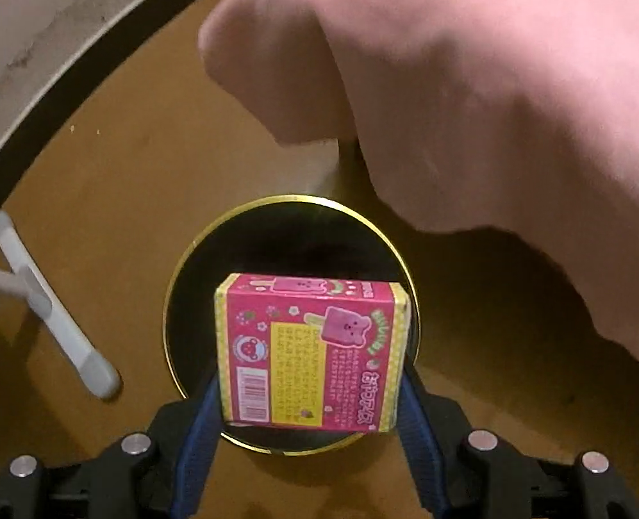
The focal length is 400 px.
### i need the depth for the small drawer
I'd need a view that shows the small drawer, and this one doesn't.

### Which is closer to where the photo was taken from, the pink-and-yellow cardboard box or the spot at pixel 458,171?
The pink-and-yellow cardboard box.

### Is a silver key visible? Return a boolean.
False

